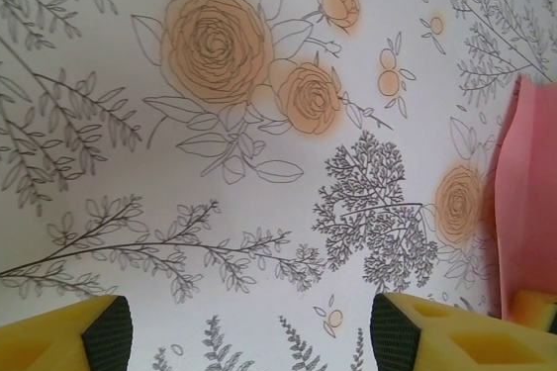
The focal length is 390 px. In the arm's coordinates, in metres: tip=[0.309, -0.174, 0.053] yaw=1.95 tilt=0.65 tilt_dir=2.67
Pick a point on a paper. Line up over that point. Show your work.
Paper: at (527, 199)
Spot straight below the gripper: (191, 269)
Error right in the picture ≈ 0.207 m
Error up in the picture ≈ 0.009 m
Picture right, in the arm's axes = (cos(yaw), sin(yaw)) = (cos(1.95), sin(1.95)) = (-0.370, 0.929)
Picture up, in the arm's axes = (-sin(yaw), cos(yaw)) = (-0.929, -0.370)
Move = error right × picture right + error up × picture up = 0.207 × (-0.370, 0.929) + 0.009 × (-0.929, -0.370) = (-0.085, 0.189) m
Target = tip + move = (0.309, -0.174) + (-0.085, 0.189) = (0.224, 0.015) m
Distance to move = √((-0.085)² + 0.189²) = 0.207 m
Lined up before the move (within 0.02 m)? 0.207 ≥ 0.02, so no
